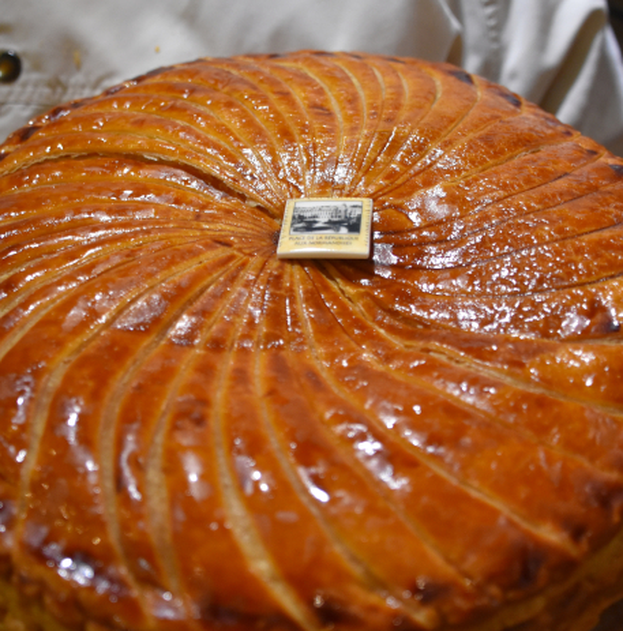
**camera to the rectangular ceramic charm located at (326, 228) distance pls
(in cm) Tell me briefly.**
Somewhere near 30.5 centimeters.

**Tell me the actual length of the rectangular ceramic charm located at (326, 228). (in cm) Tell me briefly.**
Around 2.9 centimeters long.

